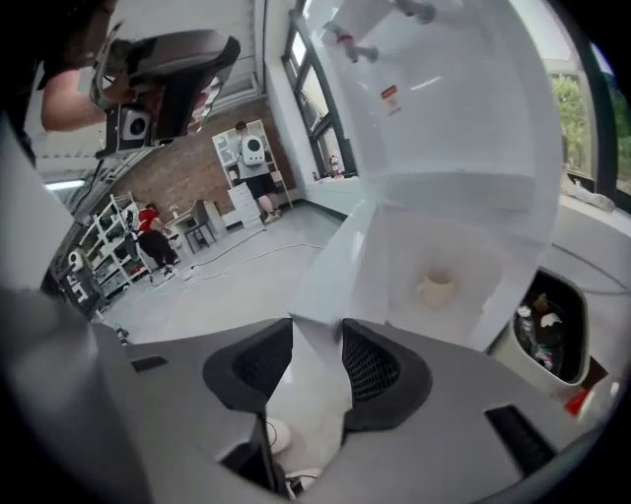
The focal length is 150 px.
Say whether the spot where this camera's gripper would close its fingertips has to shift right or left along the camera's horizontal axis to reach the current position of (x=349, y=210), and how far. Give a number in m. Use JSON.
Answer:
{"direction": "right", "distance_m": 0.260}

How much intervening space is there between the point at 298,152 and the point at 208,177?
2084mm

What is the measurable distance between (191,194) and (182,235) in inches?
37.28

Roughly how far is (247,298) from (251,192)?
1.91m

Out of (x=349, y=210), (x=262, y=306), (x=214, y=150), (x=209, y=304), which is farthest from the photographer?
(x=214, y=150)

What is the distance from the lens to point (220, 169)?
2585mm

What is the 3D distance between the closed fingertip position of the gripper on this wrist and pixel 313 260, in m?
0.87

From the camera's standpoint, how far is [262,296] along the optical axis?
79.5 centimetres

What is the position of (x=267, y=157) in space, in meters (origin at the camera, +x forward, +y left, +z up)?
(2.554, 0.959, 1.756)

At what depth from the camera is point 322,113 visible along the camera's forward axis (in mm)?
1507

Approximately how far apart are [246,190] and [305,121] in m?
1.48

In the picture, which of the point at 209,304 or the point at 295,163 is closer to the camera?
the point at 209,304

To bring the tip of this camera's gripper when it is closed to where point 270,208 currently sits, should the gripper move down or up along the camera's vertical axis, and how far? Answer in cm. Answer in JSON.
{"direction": "up", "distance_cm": 69.4}

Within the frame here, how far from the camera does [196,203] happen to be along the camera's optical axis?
2.05m

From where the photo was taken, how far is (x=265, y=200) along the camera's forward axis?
2.20 meters

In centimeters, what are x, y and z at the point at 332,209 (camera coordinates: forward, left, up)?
(151.3, -15.9, 41.0)

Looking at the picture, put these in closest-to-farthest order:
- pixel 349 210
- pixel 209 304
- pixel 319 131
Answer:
pixel 209 304 → pixel 349 210 → pixel 319 131

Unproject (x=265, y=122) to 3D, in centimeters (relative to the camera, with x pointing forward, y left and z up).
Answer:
(239.1, 103.8, 254.1)

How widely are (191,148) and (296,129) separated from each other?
92.77 inches

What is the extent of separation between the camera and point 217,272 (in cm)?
129.1

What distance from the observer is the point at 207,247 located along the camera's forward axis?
2.44 m

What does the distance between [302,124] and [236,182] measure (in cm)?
170.0

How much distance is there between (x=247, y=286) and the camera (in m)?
0.92

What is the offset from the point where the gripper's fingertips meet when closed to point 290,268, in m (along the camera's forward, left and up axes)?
(0.866, 0.171, -0.076)

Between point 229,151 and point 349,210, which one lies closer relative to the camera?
point 349,210

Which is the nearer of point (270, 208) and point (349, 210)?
point (349, 210)

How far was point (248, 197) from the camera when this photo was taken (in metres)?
2.45
